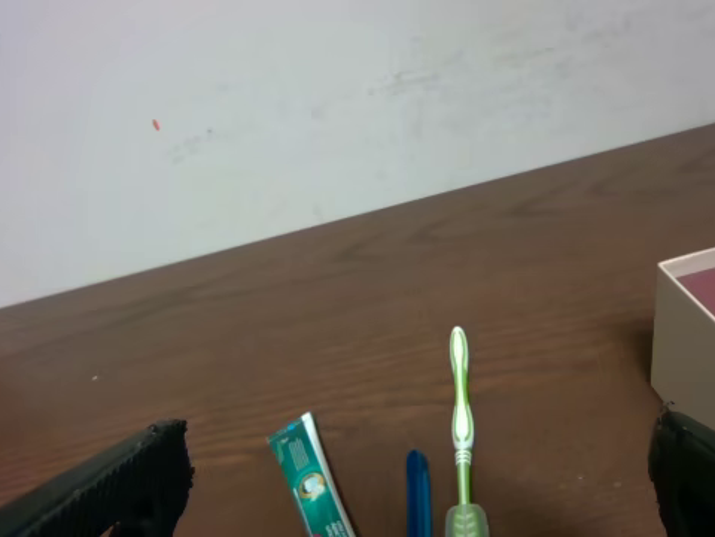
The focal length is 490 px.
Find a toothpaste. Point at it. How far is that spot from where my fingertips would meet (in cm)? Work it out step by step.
Where the fingertips would meet: at (405, 441), depth ≈ 9.5 cm
Toothpaste: at (295, 442), depth ≈ 31.3 cm
Forward = object depth − fingertip depth = 31.3 − 9.5 = 21.8 cm
Right of the fingertips ≈ -7.4 cm
Down from the fingertips ≈ 7.8 cm
Distance = √(forward² + right² + down²) = √(21.8² + (-7.4)² + 7.8²) = 24.3 cm
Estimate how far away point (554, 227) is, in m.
0.496
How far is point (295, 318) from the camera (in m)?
0.459
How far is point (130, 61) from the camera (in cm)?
50.8
